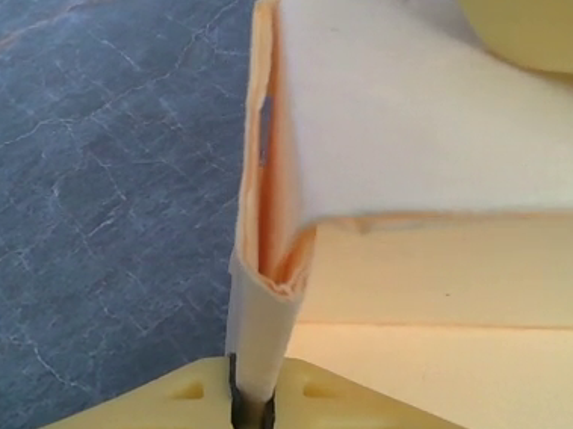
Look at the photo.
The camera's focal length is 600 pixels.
Checking: how far is pixel (180, 135) from my camera right now?
(A) 19.2 cm
(B) 9.2 cm
=> A
So is pixel (53, 27) further from the camera than 42 cm, would you say?
(A) Yes
(B) No
=> B
what's the real distance pixel (349, 95) to pixel (180, 135)
(A) 13.3 cm
(B) 9.5 cm
=> A
